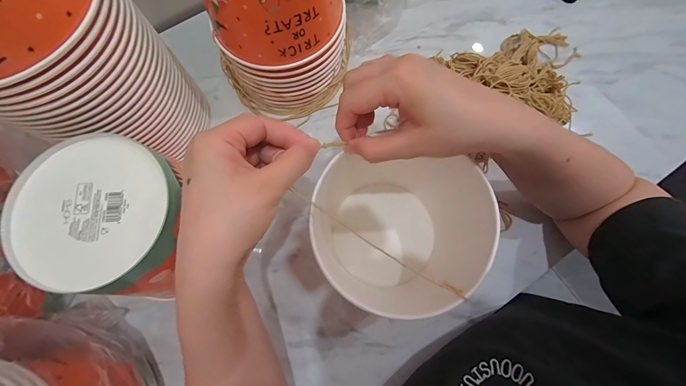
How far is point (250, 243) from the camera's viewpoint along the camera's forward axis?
0.197 metres

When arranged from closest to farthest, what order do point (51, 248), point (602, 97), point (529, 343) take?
1. point (51, 248)
2. point (529, 343)
3. point (602, 97)

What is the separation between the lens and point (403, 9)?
1.527ft

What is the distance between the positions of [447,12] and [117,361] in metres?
0.625

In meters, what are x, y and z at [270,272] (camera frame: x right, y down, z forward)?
(-0.091, 0.100, 0.375)

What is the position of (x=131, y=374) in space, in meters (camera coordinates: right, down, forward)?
(-0.215, 0.183, 0.302)

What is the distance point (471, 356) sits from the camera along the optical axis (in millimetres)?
286

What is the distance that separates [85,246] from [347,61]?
373 mm

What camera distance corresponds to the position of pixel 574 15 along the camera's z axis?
470 mm

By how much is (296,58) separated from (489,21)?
0.336 meters

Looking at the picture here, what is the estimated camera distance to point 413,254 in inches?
14.71

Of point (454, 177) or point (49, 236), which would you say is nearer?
point (49, 236)

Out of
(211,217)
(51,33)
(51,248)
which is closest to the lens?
(211,217)

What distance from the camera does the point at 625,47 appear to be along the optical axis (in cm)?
45.9

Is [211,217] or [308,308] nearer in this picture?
[211,217]

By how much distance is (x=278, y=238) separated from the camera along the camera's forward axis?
38.6cm

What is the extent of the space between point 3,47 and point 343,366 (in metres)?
0.407

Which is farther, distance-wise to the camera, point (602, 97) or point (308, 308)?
point (602, 97)

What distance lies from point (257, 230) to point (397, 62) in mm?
156

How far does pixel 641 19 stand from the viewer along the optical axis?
1.558 ft

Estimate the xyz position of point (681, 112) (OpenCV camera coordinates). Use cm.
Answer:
(48.7, -11.5, 42.7)

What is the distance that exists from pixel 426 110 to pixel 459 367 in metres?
0.242

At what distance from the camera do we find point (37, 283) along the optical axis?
22.8 centimetres
